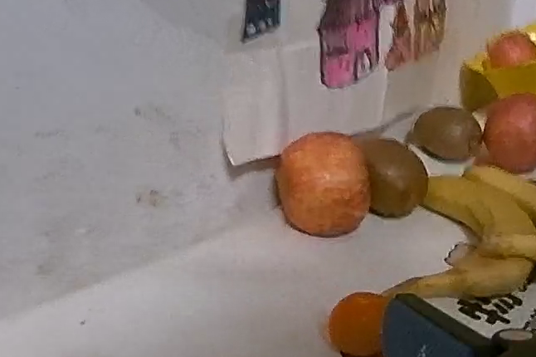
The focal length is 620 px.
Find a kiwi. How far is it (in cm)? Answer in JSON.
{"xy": [398, 178], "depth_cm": 39.7}
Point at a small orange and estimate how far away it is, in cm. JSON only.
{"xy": [357, 317], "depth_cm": 27.1}
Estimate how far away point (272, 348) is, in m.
0.28
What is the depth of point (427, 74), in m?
0.55
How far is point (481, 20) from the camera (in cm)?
65.2
